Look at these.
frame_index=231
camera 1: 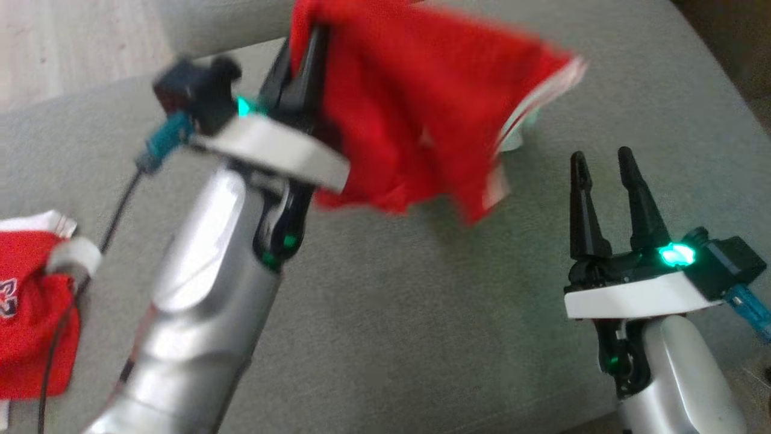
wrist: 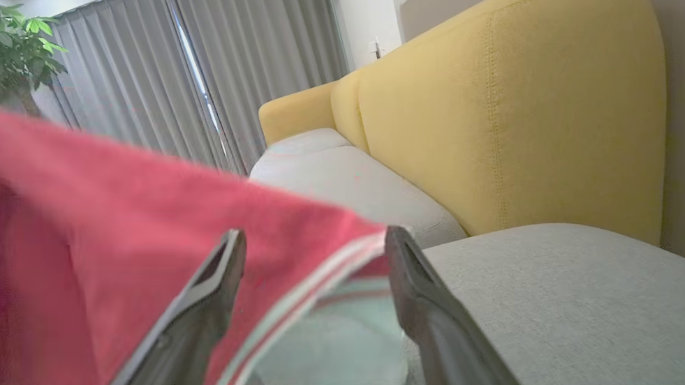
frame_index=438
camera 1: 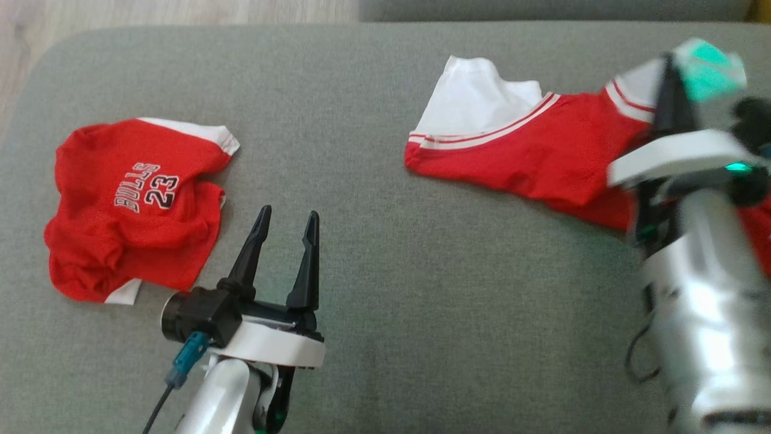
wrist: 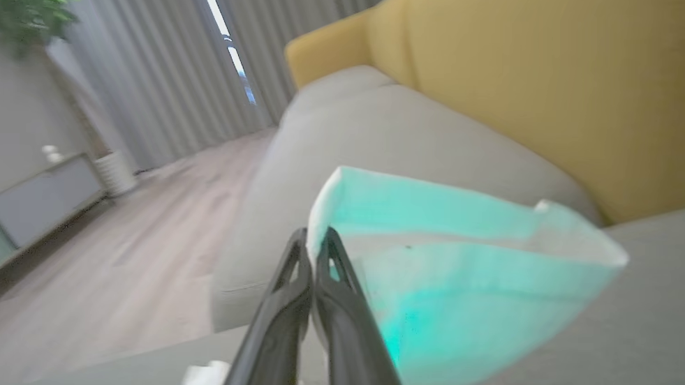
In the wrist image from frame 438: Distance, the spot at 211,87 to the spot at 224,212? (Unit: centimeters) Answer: 215 cm.
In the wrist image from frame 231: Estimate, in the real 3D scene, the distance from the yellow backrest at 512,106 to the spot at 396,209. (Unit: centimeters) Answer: 26 cm.
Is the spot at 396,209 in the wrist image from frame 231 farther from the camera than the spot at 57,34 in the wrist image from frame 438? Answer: Nope.
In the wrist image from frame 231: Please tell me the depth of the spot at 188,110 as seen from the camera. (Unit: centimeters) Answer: 350 cm.
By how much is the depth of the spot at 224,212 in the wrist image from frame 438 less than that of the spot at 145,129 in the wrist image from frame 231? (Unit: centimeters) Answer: 176 cm.
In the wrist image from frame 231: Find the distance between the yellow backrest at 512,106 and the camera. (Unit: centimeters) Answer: 54 cm.
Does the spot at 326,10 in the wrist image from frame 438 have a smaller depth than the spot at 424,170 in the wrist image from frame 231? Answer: Nope.
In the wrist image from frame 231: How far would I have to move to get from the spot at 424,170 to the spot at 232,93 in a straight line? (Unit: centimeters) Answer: 312 cm.
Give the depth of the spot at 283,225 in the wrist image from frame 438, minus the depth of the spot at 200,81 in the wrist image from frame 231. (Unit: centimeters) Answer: -291 cm.
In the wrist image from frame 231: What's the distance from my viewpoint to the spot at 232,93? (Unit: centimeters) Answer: 351 cm.
